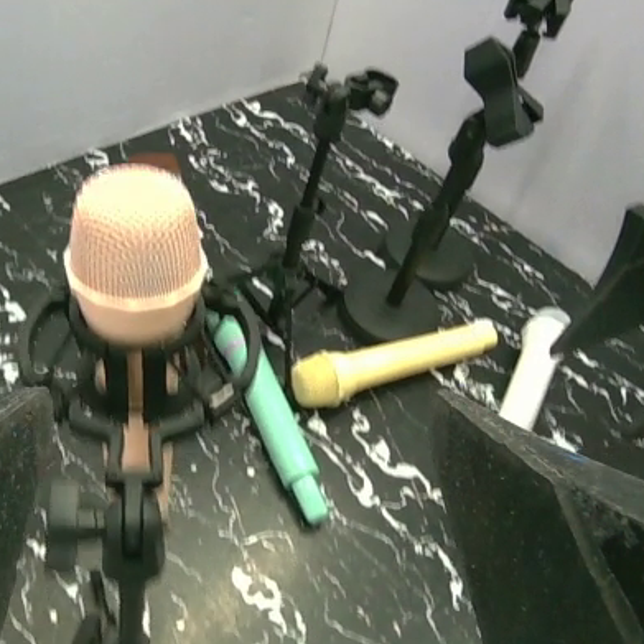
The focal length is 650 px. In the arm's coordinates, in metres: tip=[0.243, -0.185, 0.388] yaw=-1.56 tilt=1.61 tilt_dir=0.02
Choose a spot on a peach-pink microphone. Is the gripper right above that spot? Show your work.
Peach-pink microphone: at (134, 259)
Where the gripper would land: below the picture
Offset right in the picture ≈ -0.032 m
Offset up in the picture ≈ 0.070 m
Picture right, in the arm's axes = (cos(yaw), sin(yaw)) = (cos(-1.56), sin(-1.56)) = (0.011, -1.000)
Picture up, in the arm's axes = (-sin(yaw), cos(yaw)) = (1.000, 0.011)
Move = offset right × picture right + offset up × picture up = -0.032 × (0.011, -1.000) + 0.070 × (1.000, 0.011) = (0.070, 0.033) m
Goal = tip + move = (0.243, -0.185) + (0.070, 0.033) = (0.313, -0.152) m
Distance to move = √(0.070² + 0.033²) = 0.077 m
Lined up (within 0.02 m)? 0.077 ≥ 0.02, so no
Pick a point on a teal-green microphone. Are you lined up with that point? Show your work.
Teal-green microphone: at (290, 457)
Where the gripper would land: below the picture
Offset right in the picture ≈ 0.092 m
Offset up in the picture ≈ 0.191 m
Picture right, in the arm's axes = (cos(yaw), sin(yaw)) = (cos(-1.56), sin(-1.56)) = (0.011, -1.000)
Picture up, in the arm's axes = (-sin(yaw), cos(yaw)) = (1.000, 0.011)
Move = offset right × picture right + offset up × picture up = 0.092 × (0.011, -1.000) + 0.191 × (1.000, 0.011) = (0.192, -0.090) m
Goal = tip + move = (0.243, -0.185) + (0.192, -0.090) = (0.435, -0.275) m
Distance to move = √(0.192² + (-0.090)²) = 0.212 m
Lined up (within 0.02 m)? 0.212 ≥ 0.02, so no
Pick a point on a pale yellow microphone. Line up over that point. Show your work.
Pale yellow microphone: at (328, 378)
Where the gripper would land: below the picture
Offset right in the picture ≈ 0.125 m
Offset up in the picture ≈ 0.263 m
Picture right, in the arm's axes = (cos(yaw), sin(yaw)) = (cos(-1.56), sin(-1.56)) = (0.011, -1.000)
Picture up, in the arm's axes = (-sin(yaw), cos(yaw)) = (1.000, 0.011)
Move = offset right × picture right + offset up × picture up = 0.125 × (0.011, -1.000) + 0.263 × (1.000, 0.011) = (0.264, -0.122) m
Goal = tip + move = (0.243, -0.185) + (0.264, -0.122) = (0.507, -0.307) m
Distance to move = √(0.264² + (-0.122)²) = 0.291 m
Already lined up (within 0.02 m)? 0.291 ≥ 0.02, so no
